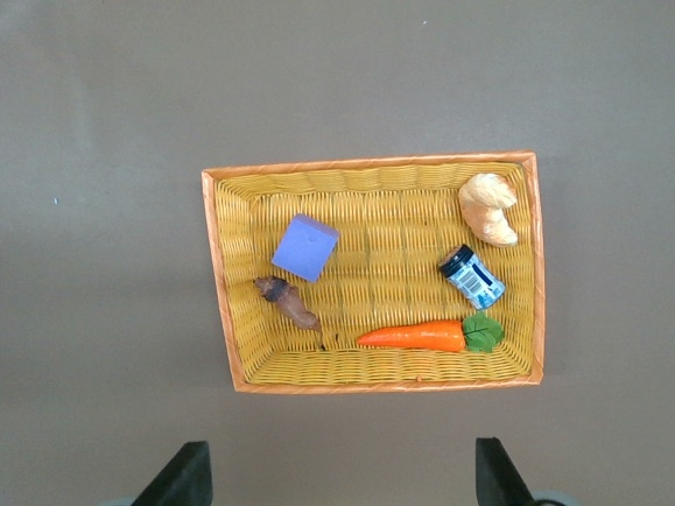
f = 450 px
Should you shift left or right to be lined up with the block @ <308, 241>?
To grasp the block @ <308, 241>, the jaws have to slide left.

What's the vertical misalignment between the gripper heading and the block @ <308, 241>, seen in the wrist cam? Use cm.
Viewed through the wrist-mounted camera, the block @ <308, 241> is displaced vertically from the gripper's boresight by 6.3 centimeters up.

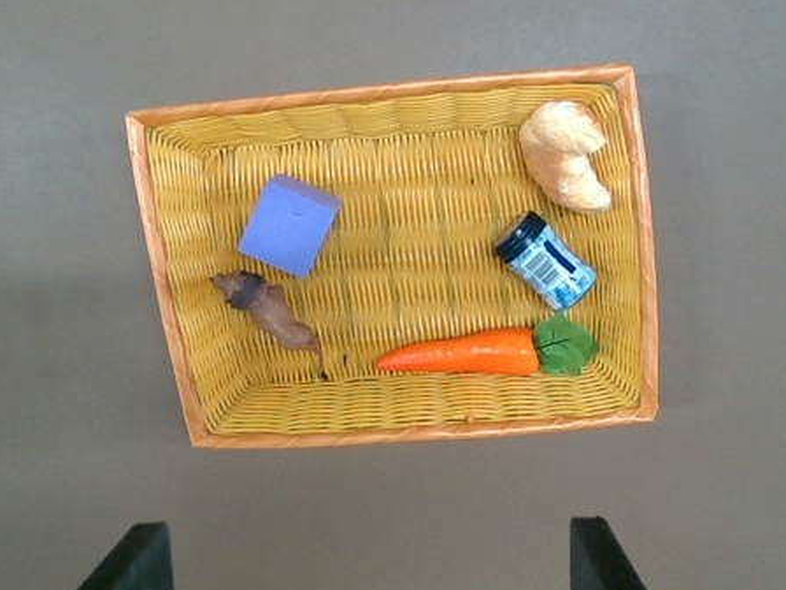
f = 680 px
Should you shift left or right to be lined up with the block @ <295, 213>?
To grasp the block @ <295, 213>, the jaws have to slide left.

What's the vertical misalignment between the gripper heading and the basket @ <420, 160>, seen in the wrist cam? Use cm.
Viewed through the wrist-mounted camera, the basket @ <420, 160> is displaced vertically from the gripper's boresight by 11.4 centimeters up.

